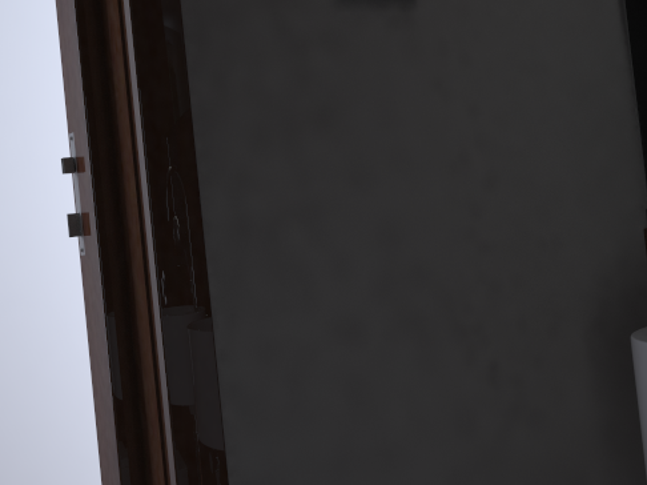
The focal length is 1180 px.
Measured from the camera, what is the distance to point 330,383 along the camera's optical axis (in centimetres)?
130

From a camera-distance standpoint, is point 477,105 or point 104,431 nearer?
point 104,431

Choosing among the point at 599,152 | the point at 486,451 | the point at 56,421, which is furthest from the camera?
the point at 56,421

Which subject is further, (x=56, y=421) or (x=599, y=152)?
(x=56, y=421)

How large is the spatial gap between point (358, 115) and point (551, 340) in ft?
1.20

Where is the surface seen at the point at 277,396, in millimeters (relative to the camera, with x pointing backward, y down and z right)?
(-1262, 163, -49)

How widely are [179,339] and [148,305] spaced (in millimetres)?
48

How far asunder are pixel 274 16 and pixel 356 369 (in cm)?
40

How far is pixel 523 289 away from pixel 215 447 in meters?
0.44

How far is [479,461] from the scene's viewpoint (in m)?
1.39

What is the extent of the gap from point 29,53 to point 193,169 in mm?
1678

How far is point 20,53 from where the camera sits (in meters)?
2.74

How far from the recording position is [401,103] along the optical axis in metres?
1.36

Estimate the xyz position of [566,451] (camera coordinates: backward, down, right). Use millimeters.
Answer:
(-1455, 246, 285)

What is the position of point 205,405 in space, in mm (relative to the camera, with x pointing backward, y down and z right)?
(-1216, 168, -122)

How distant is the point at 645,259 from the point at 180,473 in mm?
675

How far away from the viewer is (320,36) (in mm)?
1312

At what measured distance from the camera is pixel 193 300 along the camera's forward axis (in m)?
1.22

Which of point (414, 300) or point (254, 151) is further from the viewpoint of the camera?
point (414, 300)

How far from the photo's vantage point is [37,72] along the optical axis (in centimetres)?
277

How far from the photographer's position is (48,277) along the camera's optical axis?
2.75 metres

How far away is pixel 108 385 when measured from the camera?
1.25 m

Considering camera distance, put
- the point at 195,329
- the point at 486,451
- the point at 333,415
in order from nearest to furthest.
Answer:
the point at 195,329, the point at 333,415, the point at 486,451
